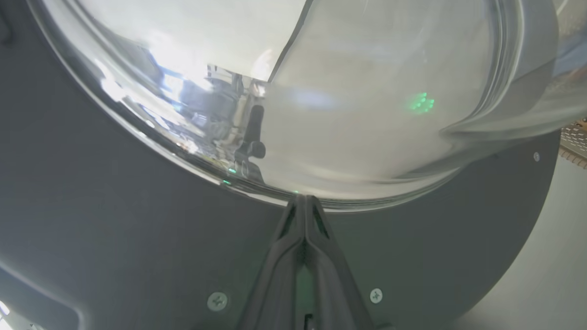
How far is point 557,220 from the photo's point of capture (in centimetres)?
35.0

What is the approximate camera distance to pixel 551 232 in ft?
1.168

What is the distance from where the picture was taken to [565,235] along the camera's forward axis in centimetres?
33.9

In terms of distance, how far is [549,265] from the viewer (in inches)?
13.86

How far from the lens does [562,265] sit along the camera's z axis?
33.7 centimetres

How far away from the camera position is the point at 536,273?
36.7 centimetres
